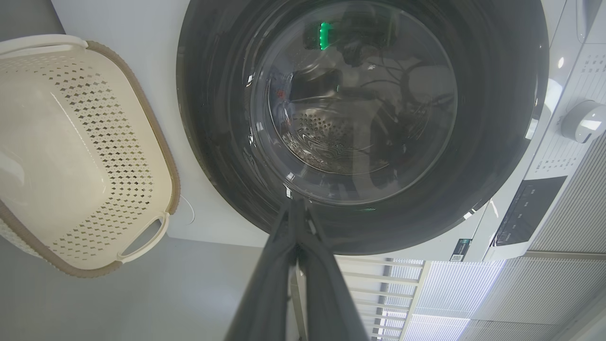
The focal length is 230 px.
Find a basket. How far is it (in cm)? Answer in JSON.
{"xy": [89, 179], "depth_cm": 40.5}
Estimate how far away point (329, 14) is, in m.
0.288
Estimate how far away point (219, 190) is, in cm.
39.9
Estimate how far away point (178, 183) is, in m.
0.442
